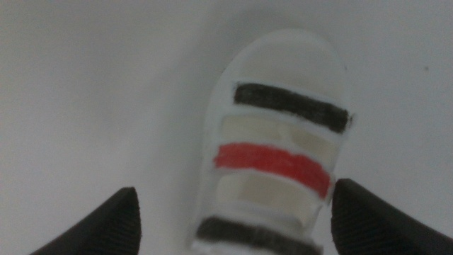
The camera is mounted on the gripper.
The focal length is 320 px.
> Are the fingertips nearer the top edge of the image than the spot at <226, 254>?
yep
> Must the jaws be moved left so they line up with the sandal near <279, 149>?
nope
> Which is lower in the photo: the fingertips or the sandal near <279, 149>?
the fingertips
